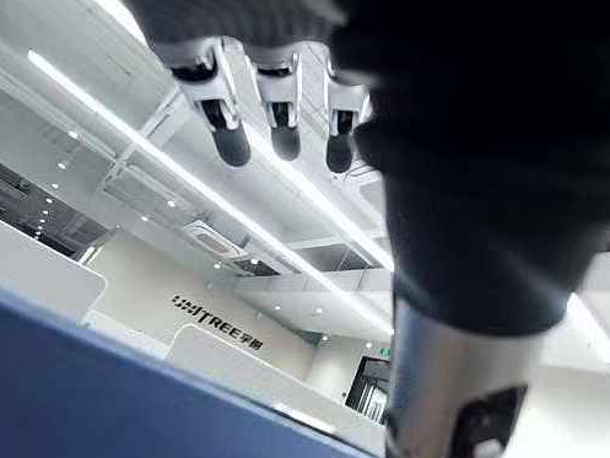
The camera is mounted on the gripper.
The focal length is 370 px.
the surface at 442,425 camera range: 69 mm
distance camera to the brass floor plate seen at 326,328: Not in this picture
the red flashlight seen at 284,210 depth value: Not in this picture
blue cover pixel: 124,429
